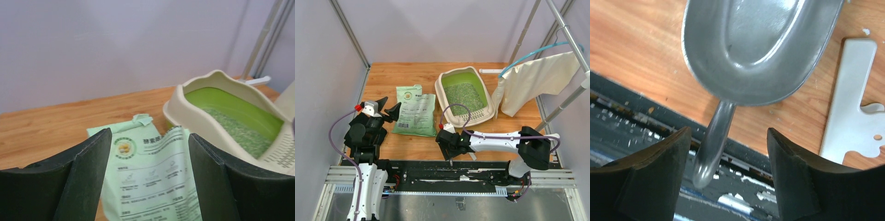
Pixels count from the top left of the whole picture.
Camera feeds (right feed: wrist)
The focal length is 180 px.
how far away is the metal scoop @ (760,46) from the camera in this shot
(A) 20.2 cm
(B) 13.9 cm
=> B
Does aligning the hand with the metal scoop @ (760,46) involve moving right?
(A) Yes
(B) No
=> A
